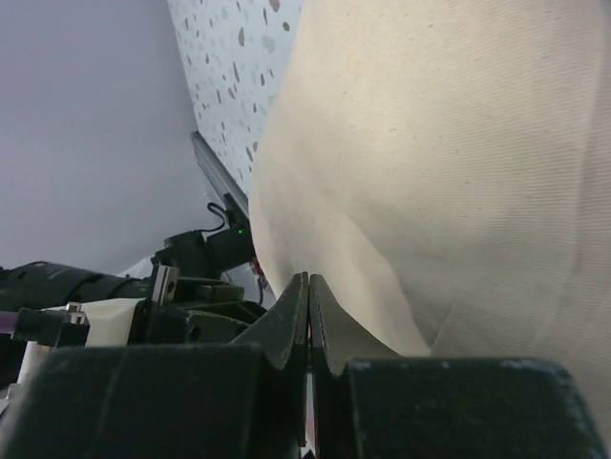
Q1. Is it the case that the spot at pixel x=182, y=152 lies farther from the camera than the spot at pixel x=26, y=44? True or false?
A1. true

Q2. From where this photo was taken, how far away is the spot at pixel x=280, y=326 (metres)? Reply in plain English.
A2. The camera is 0.090 meters from the spot at pixel x=280, y=326.

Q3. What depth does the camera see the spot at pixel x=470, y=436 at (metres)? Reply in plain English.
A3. It's roughly 0.029 meters from the lens.

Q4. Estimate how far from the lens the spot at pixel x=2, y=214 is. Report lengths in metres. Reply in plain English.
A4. Estimated at 0.655 meters.

